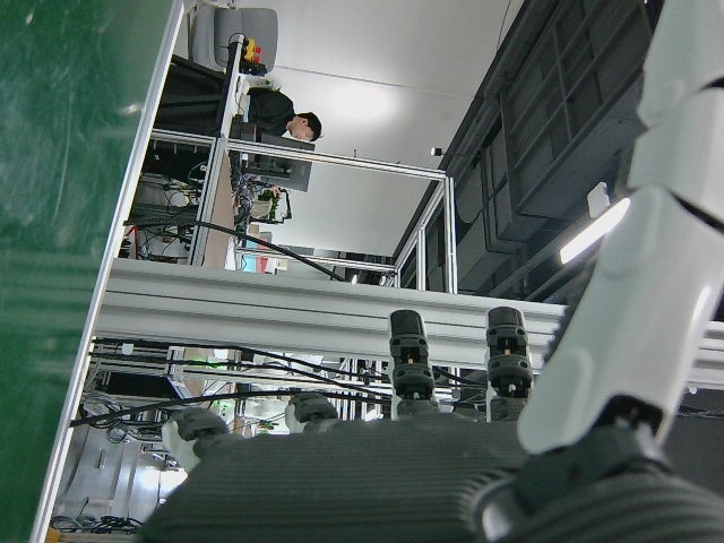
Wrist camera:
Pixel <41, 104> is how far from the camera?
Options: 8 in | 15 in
8 in
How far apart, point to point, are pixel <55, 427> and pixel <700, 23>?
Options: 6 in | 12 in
12 in
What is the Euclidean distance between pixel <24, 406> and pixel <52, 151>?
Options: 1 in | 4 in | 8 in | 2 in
4 in
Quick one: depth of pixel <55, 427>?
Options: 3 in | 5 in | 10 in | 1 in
10 in
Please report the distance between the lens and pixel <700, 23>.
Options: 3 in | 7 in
7 in
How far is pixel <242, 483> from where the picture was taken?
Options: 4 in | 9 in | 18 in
4 in
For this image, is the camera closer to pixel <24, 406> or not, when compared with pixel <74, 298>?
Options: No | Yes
Yes
